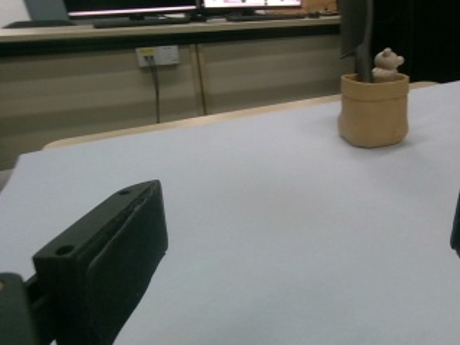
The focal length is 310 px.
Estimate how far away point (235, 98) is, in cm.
162.0
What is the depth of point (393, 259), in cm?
22.0
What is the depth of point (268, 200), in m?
0.29
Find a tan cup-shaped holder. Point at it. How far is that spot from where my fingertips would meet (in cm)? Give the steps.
Where the fingertips would meet: pixel (304, 193), depth ≈ 11.4 cm
Tan cup-shaped holder: pixel (373, 124), depth ≈ 35.8 cm
Forward = object depth - fingertip depth = 35.8 - 11.4 = 24.4 cm
Right of the fingertips ≈ 10.0 cm
Down from the fingertips ≈ -6.3 cm
Total distance = sqrt(forward^2 + right^2 + down^2) = sqrt(24.4^2 + 10.0^2 + (-6.3)^2) = 27.1 cm
